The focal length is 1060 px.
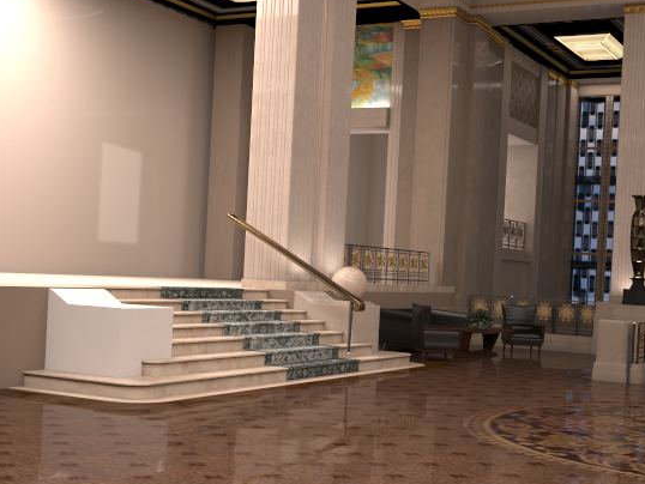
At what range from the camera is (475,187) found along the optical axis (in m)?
20.8

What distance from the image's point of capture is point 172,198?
21.8 m

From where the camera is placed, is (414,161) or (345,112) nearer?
(345,112)

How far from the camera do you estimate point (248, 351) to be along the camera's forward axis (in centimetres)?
1203

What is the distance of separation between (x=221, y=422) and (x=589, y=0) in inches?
534

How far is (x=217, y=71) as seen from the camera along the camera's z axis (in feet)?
74.1

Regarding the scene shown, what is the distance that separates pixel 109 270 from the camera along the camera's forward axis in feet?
66.1

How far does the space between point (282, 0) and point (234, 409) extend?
24.8 feet

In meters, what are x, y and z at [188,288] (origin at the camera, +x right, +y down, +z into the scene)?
(-1.67, 0.58, 13.26)

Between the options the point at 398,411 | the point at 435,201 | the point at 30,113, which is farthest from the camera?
the point at 435,201

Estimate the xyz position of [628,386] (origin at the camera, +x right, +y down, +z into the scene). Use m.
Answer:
(3.86, 1.82, 13.20)

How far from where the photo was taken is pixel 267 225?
15025 millimetres

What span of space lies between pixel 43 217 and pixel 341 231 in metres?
5.66

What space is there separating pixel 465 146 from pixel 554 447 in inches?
511

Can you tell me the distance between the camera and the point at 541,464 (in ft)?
23.7

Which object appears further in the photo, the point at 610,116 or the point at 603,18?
the point at 610,116

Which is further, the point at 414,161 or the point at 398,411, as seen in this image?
the point at 414,161

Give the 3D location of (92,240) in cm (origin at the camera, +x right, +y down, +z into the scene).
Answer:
(-426, -3, 1972)

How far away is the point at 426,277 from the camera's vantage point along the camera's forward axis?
19.7 meters

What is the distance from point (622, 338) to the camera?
1367 cm

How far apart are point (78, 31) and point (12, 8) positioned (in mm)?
1605

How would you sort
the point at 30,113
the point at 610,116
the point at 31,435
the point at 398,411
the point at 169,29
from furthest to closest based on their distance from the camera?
the point at 610,116 → the point at 169,29 → the point at 30,113 → the point at 398,411 → the point at 31,435

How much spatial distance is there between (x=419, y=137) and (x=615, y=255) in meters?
4.30
